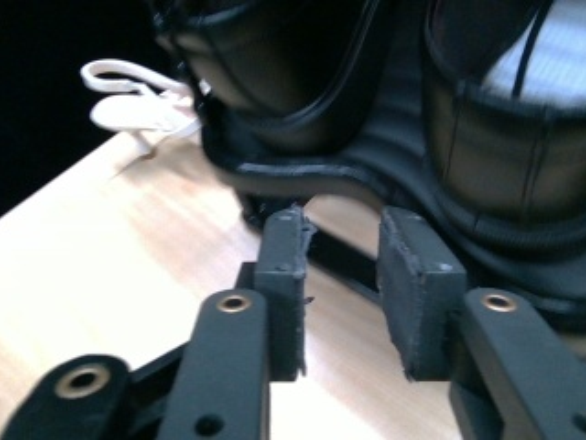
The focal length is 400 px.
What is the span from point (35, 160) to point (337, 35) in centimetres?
90.1

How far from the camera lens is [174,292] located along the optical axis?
1.078ft

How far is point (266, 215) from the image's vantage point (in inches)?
13.43

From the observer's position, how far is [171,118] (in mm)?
387

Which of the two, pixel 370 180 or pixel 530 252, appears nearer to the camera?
pixel 530 252

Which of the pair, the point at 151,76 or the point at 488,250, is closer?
the point at 488,250

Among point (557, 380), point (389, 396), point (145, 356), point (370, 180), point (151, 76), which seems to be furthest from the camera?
point (151, 76)

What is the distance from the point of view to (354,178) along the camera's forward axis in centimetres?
20.8

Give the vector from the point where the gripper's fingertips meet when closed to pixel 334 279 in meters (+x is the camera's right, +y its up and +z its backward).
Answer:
(0.018, -0.038, -0.187)

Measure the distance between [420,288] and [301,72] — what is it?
0.14 metres

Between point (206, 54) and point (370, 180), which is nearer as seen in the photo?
point (206, 54)

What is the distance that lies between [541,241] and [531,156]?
0.04 meters

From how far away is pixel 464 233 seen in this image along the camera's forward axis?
169 millimetres

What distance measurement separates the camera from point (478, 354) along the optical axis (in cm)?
6.3

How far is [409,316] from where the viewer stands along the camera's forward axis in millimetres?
81

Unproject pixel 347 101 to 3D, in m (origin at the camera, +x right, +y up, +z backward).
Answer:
(0.028, 0.061, -0.204)

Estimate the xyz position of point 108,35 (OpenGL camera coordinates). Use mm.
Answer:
(-387, 389, -853)

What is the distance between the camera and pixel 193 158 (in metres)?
0.44

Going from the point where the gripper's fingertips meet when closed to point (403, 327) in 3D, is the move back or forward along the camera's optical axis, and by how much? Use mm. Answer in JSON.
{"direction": "back", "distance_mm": 27}

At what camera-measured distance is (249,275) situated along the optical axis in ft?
0.28

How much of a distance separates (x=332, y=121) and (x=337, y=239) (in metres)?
0.12

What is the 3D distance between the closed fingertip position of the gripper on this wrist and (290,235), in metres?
0.03

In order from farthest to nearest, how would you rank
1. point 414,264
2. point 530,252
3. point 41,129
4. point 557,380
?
point 41,129
point 530,252
point 414,264
point 557,380

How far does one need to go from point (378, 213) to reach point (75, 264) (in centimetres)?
30.2

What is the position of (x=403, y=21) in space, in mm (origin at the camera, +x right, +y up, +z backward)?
(61, 110, -216)

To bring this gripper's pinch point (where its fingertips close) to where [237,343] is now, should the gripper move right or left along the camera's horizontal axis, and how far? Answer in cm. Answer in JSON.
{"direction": "left", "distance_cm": 2.2}

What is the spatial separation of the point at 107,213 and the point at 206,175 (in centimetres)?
10.8
